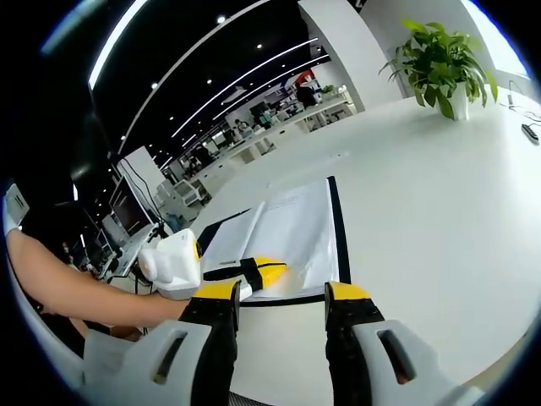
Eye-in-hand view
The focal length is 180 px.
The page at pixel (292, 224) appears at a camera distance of 0.348 m.
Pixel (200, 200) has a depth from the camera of 3.189 m.
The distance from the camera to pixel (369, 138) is 0.517 m.
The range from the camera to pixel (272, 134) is 2.382 m.
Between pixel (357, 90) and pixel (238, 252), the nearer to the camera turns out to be pixel (238, 252).
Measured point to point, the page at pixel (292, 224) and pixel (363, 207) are 0.141 m apart.
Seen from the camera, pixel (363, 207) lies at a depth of 0.291 m.
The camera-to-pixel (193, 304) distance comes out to 0.072 m.
